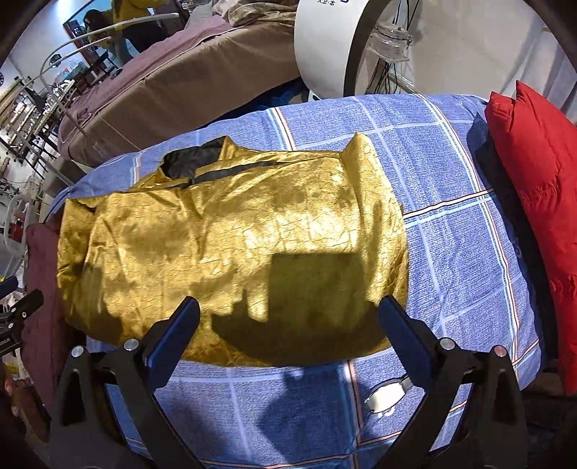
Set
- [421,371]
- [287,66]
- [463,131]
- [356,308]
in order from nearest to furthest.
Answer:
1. [421,371]
2. [356,308]
3. [463,131]
4. [287,66]

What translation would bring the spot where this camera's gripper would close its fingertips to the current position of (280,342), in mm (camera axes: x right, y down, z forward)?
(-9, 66, 69)

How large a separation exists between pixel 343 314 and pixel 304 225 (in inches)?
3.66

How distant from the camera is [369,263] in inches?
7.61

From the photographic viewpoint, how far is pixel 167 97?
2.658ft

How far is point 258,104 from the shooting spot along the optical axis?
1.15 meters

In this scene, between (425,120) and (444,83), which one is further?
(444,83)

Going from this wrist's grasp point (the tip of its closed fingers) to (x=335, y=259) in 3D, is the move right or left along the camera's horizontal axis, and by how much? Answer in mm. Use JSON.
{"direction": "right", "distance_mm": 43}

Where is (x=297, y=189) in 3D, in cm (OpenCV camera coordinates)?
(1.0, -4.9, 22.6)

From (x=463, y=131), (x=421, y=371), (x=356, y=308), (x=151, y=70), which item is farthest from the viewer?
(x=151, y=70)

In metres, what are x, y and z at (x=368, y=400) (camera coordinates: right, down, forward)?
(0.101, 0.205, 0.208)

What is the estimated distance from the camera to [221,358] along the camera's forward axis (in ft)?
0.67

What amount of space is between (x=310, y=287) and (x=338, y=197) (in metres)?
0.09

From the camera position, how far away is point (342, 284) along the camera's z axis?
199 millimetres

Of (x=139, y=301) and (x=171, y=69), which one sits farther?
(x=171, y=69)

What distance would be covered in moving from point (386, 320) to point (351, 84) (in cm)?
86.2

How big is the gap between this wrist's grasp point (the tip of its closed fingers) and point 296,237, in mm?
89

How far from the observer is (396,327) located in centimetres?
9.2

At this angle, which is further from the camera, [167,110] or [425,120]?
[167,110]

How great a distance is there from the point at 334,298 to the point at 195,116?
1.17 metres

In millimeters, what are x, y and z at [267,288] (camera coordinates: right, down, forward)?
(-19, 49, 205)

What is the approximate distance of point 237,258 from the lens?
8.36 inches

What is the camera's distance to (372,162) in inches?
8.38

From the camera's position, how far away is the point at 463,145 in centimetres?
26.0

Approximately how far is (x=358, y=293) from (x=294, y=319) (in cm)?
6.5

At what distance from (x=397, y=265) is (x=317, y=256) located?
7.7 centimetres

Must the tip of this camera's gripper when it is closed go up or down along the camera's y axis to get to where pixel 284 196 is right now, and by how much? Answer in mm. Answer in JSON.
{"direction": "up", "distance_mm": 77}
